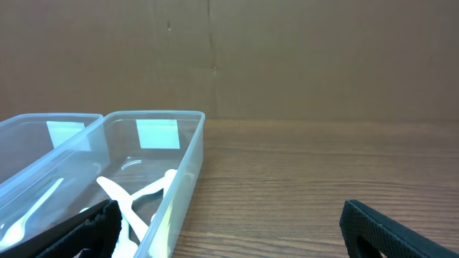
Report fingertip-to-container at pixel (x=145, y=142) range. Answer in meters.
Estimated at 0.406 metres.
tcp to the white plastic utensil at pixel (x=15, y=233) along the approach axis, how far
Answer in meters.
Close to 0.147 metres.
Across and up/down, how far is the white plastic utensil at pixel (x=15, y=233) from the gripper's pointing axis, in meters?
Move the gripper 0.283 metres left and 0.185 metres down.
